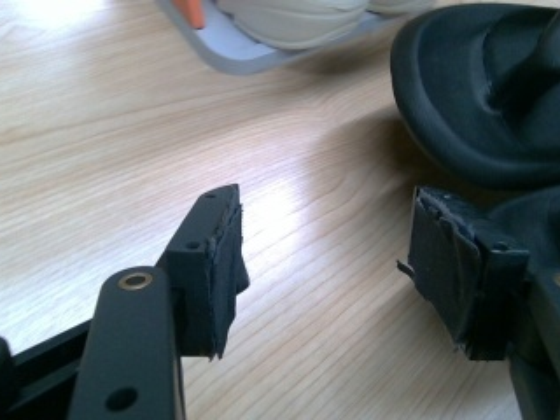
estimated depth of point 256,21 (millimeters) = 220
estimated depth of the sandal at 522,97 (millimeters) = 182
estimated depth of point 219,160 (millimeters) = 199
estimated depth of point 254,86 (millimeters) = 228
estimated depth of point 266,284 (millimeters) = 177
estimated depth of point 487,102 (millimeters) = 188
